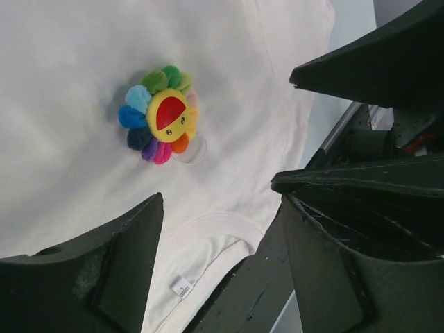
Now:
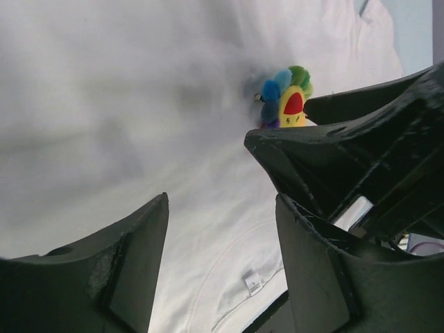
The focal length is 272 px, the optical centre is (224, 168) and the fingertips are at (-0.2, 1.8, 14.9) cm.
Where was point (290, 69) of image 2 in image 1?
[141, 85]
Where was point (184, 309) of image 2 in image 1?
out of view
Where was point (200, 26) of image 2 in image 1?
out of view
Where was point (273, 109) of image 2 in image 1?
[141, 134]
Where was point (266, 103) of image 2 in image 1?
[129, 133]
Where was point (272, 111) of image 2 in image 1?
[141, 136]
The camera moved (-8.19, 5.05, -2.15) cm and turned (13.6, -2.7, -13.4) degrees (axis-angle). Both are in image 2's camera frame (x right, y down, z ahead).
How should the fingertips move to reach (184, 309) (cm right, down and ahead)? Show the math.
In image 1: out of view, so can't triangulate
Depth: about 19.1 cm
Right of the camera = (x - centre x) * depth / focal length = (184 - 224) * 19.1 / 272 = -2.8 cm
Down from the camera = (y - centre y) * depth / focal length = (309 - 168) * 19.1 / 272 = 9.9 cm
Offset = (right, down, depth) - fingertips = (-2.8, 9.9, 19.1) - (-0.2, 1.8, 14.9) = (-2.6, 8.1, 4.2) cm
Would the fingertips close on that exact spot? no
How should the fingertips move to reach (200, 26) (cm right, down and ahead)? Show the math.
In image 1: out of view, so can't triangulate
Depth: about 18.3 cm
Right of the camera = (x - centre x) * depth / focal length = (200 - 224) * 18.3 / 272 = -1.6 cm
Down from the camera = (y - centre y) * depth / focal length = (26 - 168) * 18.3 / 272 = -9.6 cm
Offset = (right, down, depth) - fingertips = (-1.6, -9.6, 18.3) - (-0.2, 1.8, 14.9) = (-1.4, -11.4, 3.4) cm
Would the fingertips close on that exact spot? no
